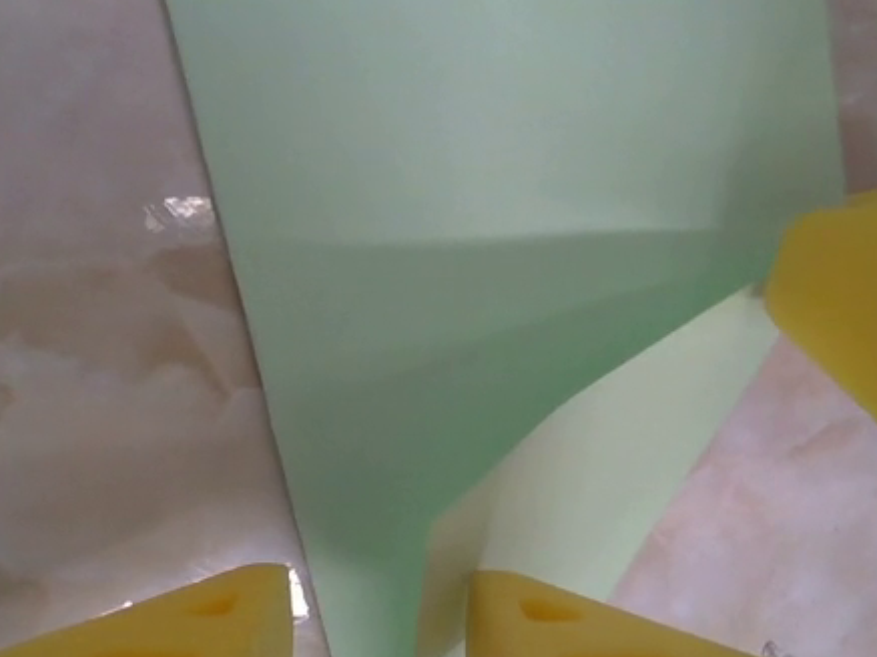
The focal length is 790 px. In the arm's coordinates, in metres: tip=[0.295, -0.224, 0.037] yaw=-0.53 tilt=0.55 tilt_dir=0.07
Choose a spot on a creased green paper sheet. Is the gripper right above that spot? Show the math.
Creased green paper sheet: at (506, 69)
Where the gripper would land: (308, 527)
Offset right in the picture ≈ 0.031 m
Offset up in the picture ≈ 0.067 m
Picture right, in the arm's axes = (cos(yaw), sin(yaw)) = (cos(-0.53), sin(-0.53)) = (0.863, -0.506)
Picture up, in the arm's axes = (-sin(yaw), cos(yaw)) = (0.506, 0.863)
Move = offset right · picture right + offset up · picture up = 0.031 · (0.863, -0.506) + 0.067 · (0.506, 0.863) = (0.061, 0.042) m
Goal = tip + move = (0.295, -0.224) + (0.061, 0.042) = (0.356, -0.182) m
Distance to move = √(0.061² + 0.042²) = 0.074 m
Lined up (within 0.02 m)? 0.074 ≥ 0.02, so no
